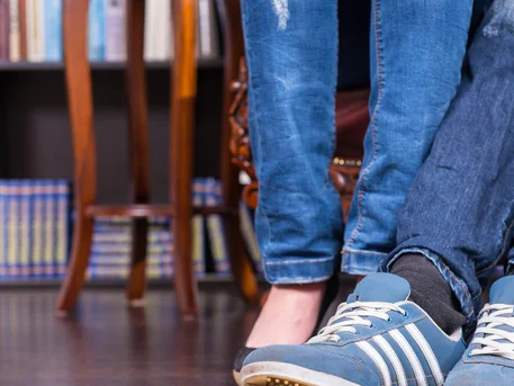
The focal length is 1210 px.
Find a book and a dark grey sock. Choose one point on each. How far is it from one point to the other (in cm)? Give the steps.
Book: at (217, 231), depth ≈ 302.4 cm
Dark grey sock: at (430, 290), depth ≈ 123.6 cm
Gap in the image plane ≈ 40.1 cm
Depth gap = 302.4 − 123.6 = 178.8 cm
Straight-line distance = √(gap in the image plane² + depth gap²) = √(40.1² + 178.8²) = 183.2 cm
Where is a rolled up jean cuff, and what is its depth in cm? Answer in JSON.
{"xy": [449, 278], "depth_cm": 125.9}
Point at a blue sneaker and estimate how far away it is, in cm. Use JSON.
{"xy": [358, 361], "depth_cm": 116.2}
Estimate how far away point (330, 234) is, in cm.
138.2
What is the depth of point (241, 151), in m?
1.904
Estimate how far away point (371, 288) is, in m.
1.226
